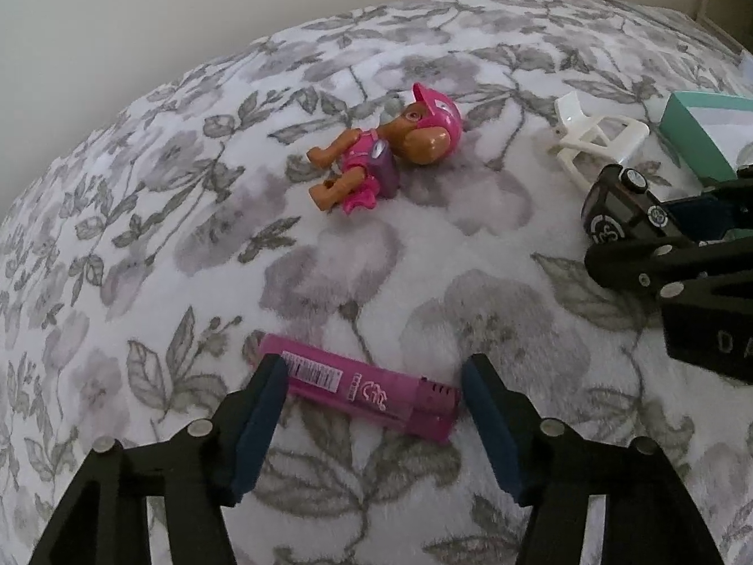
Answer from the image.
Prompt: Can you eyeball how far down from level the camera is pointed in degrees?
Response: 62 degrees

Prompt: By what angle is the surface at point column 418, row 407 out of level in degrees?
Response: 16 degrees

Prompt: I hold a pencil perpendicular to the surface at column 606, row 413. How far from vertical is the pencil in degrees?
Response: 0 degrees

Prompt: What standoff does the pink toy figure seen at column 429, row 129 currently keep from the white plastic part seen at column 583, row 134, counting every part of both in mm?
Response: 50 millimeters

